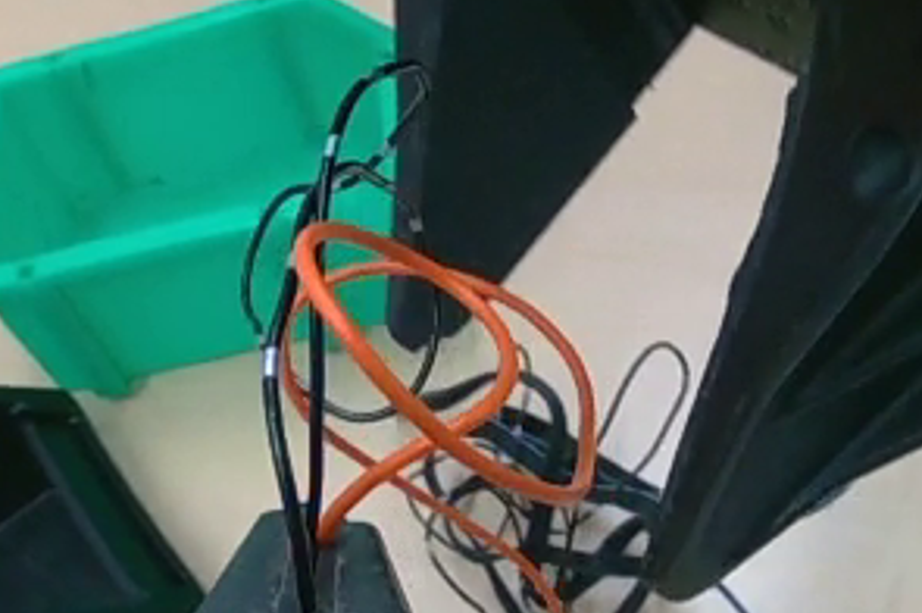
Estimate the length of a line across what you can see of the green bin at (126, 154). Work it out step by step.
True span ≈ 15.2 cm
Edge pixels: (44, 367), (213, 7)
Span in pixels = √((213 − 44)² + (367 − 7)²) = 398 px
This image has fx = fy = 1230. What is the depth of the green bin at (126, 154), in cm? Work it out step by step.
Depth = focal length × true span ÷ span in pixels = 1230 × 15.2 ÷ 398 = 47.0 cm
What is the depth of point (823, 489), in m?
0.176
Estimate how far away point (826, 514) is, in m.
0.381
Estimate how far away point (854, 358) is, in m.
0.158
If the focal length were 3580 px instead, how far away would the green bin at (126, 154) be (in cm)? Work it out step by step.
Depth = focal length × true span ÷ span in pixels = 3580 × 15.2 ÷ 398 = 136.7 cm
